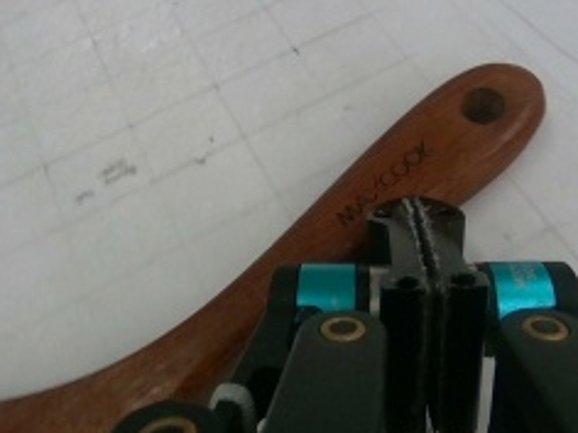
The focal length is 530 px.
depth from camera for the spoon handle @ (204, 336)
(Unit: centimetres) A rough figure will do.

9 cm

the spot at pixel (82, 8) vs the spot at pixel (155, 417), which is further away

the spot at pixel (82, 8)

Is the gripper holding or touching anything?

Its closed jaws are right over a brown wooden handle, but it's not clear whether they are touching it.

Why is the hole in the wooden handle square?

The hole isn't square; it is round.

Looking at this photo, is the spot at pixel (375, 429) or the spot at pixel (292, 199) farther from where the picture was taken?

the spot at pixel (292, 199)

How far away does the spot at pixel (57, 387) sit from the point where this was shot? (Unit: centimetres) A rough figure will do.

11 cm

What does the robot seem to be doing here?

Possibly reaching for a wooden utensil

